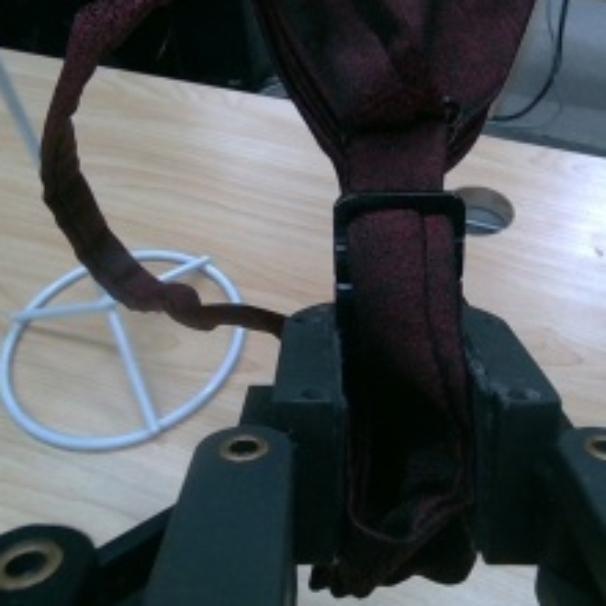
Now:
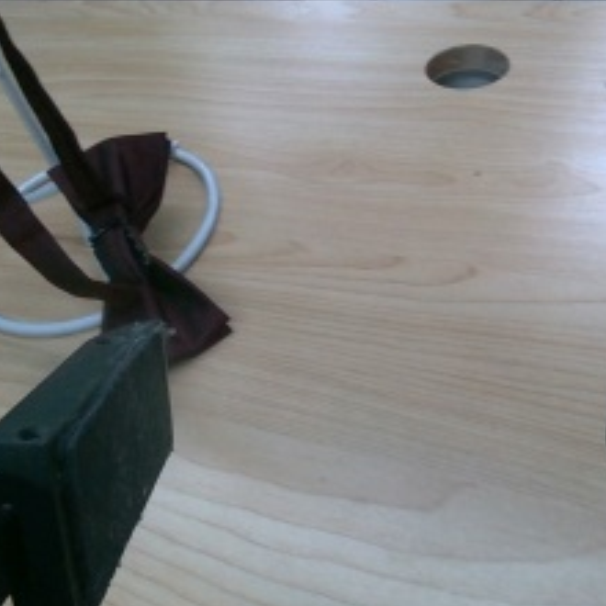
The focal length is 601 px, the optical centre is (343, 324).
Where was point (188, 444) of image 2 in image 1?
hidden
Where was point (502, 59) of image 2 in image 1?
[508, 207]
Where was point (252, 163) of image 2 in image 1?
[274, 287]
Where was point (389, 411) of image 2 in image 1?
hidden
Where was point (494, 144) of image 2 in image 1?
[493, 300]
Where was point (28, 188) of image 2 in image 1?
[63, 284]
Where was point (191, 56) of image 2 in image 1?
[221, 156]
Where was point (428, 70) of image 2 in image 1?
hidden
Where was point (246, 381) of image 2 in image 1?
hidden
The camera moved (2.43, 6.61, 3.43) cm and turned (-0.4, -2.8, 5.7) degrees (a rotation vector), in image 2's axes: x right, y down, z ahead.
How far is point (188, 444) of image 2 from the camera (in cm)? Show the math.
Match in image 1: hidden, so can't triangulate
Depth by eye ~ 22.5 cm
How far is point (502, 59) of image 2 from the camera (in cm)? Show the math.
Match in image 1: (508, 207)
Lens distortion: small
Without the rotation = (508, 207) rotated by (0.4, 2.8, -5.7) degrees = (527, 183)
Disparity in y = 183 - 59 = 124 px
Pixels from centre = 183 - 324 = -141 px
Depth = (focal length * move down - pixels from centre * move ahead) / disparity = (601 * 6.61 - (-141) * 3.43) / 124 = (3972.61 - (-483.63)) / 124 = 4456.24 / 124 = 35.9 cm
